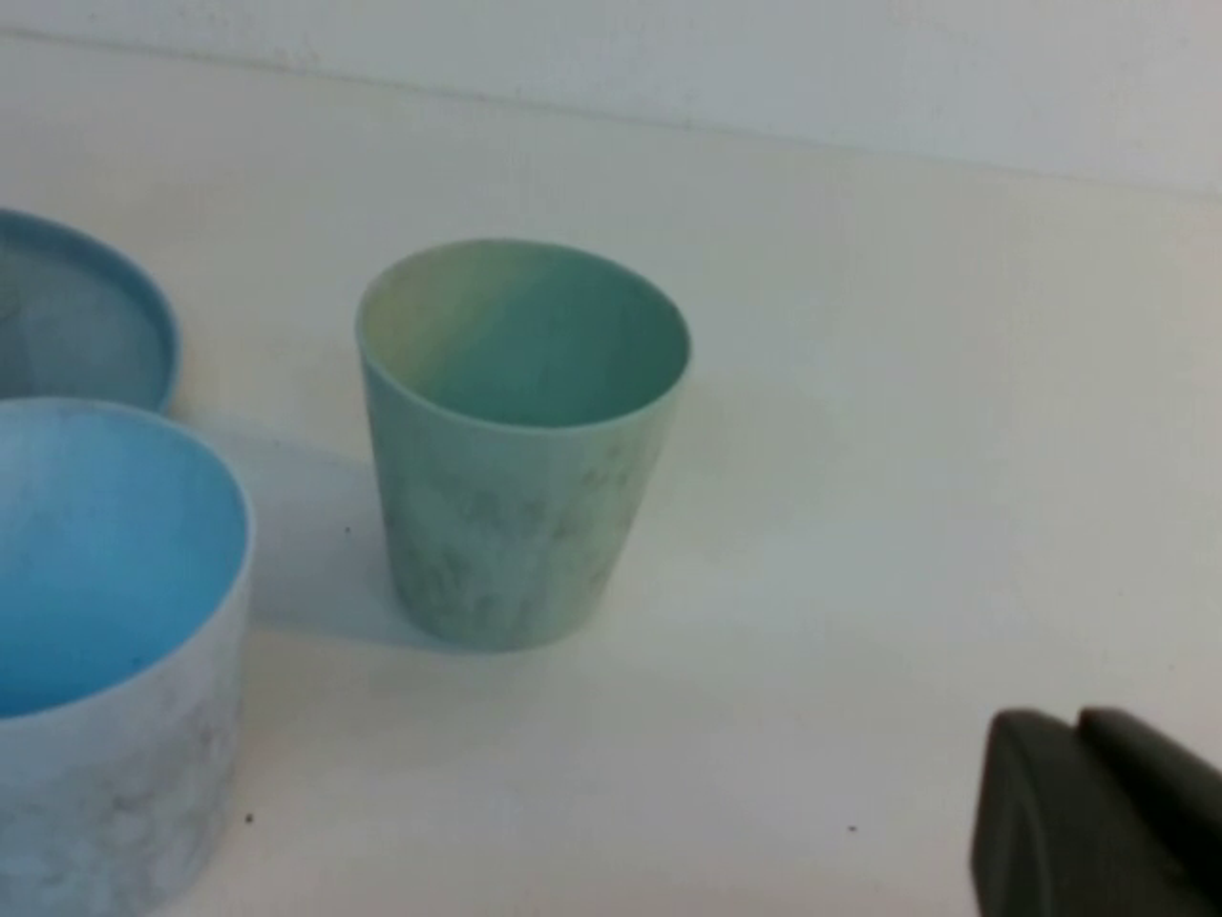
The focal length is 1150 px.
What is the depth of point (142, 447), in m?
0.23
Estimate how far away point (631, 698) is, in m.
0.31
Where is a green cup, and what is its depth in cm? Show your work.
Pixel: (524, 362)
Endpoints: (510, 241), (564, 633)
Size in the image = √((564 − 510)² + (633 − 241)²) = 396 px
Real size ≈ 10.5 cm
Depth = focal length × real size / size in the image = 1150 × 10.5 / 396 = 30.5 cm
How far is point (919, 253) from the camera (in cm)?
51.9
